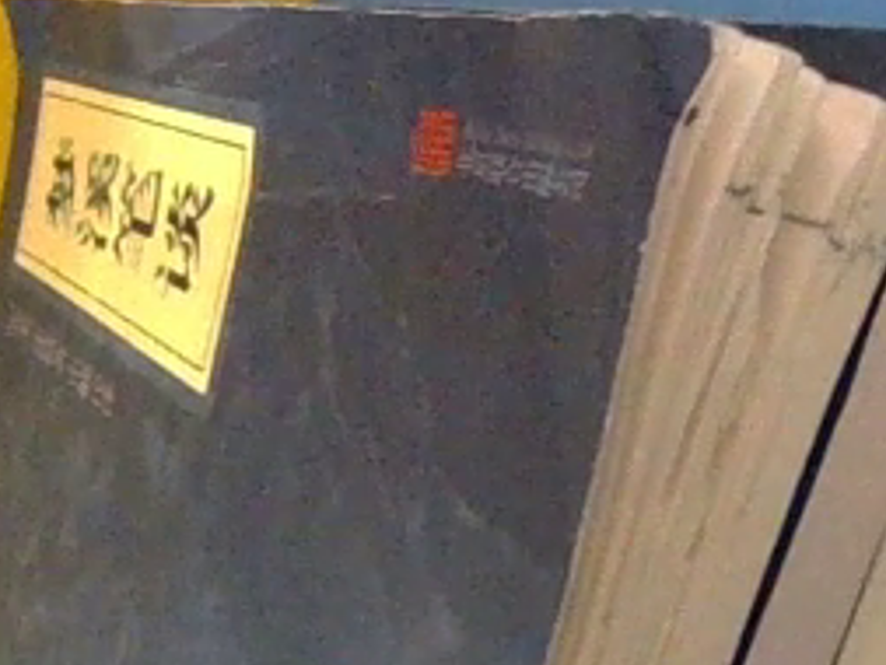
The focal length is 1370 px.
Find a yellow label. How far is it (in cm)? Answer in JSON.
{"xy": [141, 225], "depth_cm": 17.1}
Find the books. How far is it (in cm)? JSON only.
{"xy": [334, 663], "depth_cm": 11.6}
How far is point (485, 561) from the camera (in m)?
0.099
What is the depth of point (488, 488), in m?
0.100
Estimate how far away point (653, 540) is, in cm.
9.2
